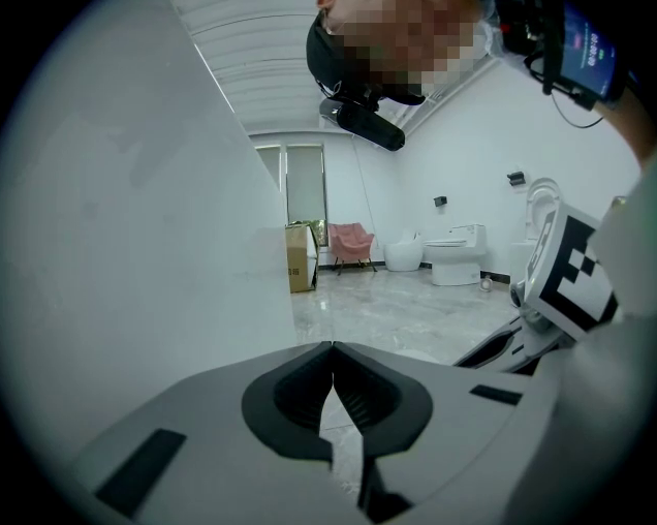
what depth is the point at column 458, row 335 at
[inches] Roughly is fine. Its depth is about 22 inches.
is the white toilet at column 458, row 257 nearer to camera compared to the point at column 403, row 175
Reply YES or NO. YES.
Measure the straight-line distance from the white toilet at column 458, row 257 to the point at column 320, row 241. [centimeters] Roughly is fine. 230 centimeters
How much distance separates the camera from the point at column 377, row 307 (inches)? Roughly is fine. Depth: 39 inches.
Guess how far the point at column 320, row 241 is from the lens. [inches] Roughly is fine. Somewhere near 119 inches.
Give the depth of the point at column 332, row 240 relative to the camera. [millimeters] That's 2444 millimeters.
